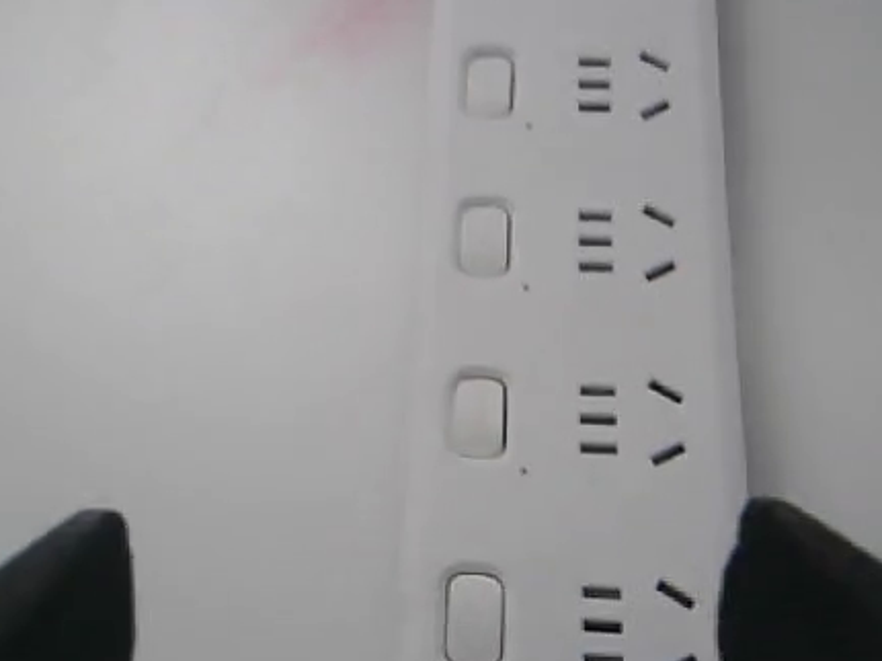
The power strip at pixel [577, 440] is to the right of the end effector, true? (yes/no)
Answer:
Yes
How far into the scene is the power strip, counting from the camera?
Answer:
8.3 inches
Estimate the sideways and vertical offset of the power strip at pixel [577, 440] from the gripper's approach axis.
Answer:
Right by 1.2 inches; down by 0.8 inches
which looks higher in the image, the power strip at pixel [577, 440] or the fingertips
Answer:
The power strip at pixel [577, 440]
